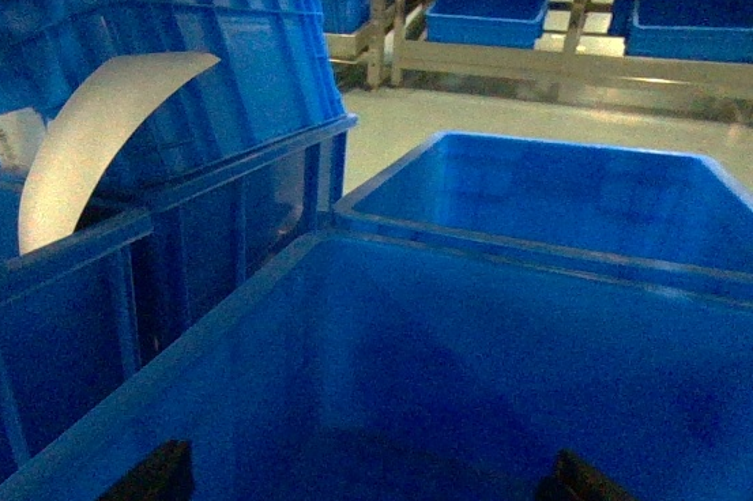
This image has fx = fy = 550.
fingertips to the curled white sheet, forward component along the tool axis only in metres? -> 0.288 m.
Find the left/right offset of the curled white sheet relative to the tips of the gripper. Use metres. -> 0.163 m left.
